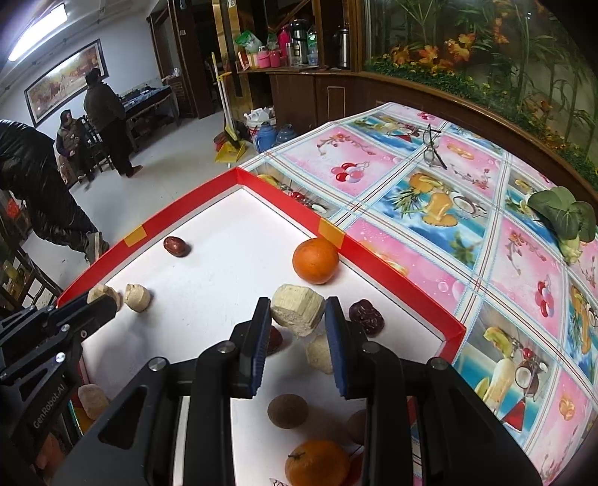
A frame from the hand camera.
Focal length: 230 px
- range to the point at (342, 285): 0.16 meters.
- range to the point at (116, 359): 0.12 meters.
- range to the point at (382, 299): 0.15 meters.
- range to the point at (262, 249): 0.18 meters.
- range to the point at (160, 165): 1.96 meters.
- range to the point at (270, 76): 1.18 meters.
